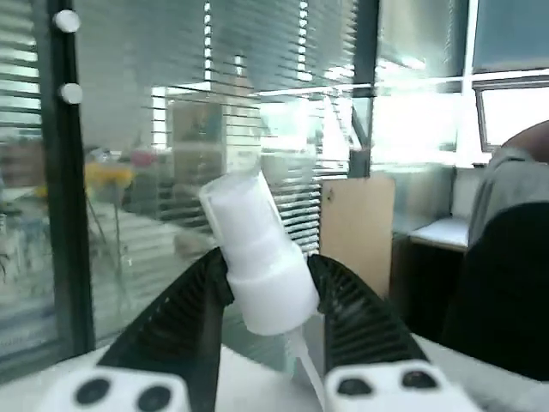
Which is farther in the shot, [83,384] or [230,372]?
[230,372]

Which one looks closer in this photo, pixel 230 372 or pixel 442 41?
pixel 230 372

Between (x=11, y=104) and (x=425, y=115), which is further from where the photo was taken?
(x=425, y=115)

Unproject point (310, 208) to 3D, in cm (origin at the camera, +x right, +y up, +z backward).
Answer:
(9.1, -0.6, -123.8)

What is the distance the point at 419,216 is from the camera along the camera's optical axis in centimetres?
189.5

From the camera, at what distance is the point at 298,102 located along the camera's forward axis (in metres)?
1.134

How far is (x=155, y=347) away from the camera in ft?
0.286

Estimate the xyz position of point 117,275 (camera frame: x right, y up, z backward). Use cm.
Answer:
(-33.7, -14.2, -79.3)

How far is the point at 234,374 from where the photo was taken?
619mm

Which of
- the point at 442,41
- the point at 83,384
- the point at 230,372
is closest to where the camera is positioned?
the point at 83,384

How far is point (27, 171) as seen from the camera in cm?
65.0

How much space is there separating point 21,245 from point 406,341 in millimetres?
740

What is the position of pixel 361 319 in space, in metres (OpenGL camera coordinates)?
(0.019, -0.028, -0.096)

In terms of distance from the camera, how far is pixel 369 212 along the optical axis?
1.543 m

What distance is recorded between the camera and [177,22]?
828 millimetres

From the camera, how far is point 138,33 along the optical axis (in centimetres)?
77.0

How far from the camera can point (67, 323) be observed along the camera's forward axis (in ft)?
2.407

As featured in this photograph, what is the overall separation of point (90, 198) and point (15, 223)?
12.8 centimetres

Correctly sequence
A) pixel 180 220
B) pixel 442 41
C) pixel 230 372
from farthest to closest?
pixel 442 41 → pixel 180 220 → pixel 230 372

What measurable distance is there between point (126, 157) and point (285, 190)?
1.596 feet

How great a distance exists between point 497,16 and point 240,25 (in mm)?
1564

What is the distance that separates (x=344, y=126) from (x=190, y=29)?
2.072 feet

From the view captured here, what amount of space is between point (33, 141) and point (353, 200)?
1.054 meters
